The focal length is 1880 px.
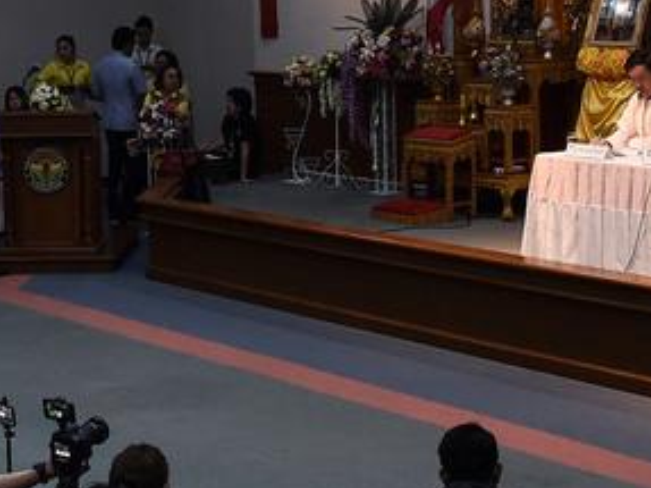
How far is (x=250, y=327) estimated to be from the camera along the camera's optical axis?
9710 millimetres

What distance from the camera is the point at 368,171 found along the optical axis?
12.9m

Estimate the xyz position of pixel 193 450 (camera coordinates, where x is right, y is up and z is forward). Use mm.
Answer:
(-514, -805, 7294)

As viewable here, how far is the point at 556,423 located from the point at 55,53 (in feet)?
27.7

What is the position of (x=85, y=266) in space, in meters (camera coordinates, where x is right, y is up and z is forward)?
(-1.46, -0.14, 11.44)

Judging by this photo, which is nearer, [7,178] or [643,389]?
[643,389]

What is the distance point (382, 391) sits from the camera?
27.1ft

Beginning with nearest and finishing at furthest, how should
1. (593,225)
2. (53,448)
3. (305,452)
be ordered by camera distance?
1. (53,448)
2. (305,452)
3. (593,225)

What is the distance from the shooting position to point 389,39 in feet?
39.4

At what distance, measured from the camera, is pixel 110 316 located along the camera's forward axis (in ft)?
33.0

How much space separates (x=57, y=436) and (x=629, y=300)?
4.16 metres

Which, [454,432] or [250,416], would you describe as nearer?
[454,432]

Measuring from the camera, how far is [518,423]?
25.2 ft

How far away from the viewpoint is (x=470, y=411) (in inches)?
310

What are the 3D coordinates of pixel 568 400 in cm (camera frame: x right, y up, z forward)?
(104, -67, 803)

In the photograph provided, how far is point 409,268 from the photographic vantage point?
9231 mm

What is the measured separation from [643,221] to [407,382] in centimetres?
128

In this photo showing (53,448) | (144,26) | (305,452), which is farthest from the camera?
(144,26)

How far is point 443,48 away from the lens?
1216 cm

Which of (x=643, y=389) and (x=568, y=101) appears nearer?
(x=643, y=389)

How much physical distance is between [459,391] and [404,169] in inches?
133

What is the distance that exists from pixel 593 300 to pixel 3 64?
797cm

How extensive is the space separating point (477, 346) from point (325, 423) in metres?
1.43
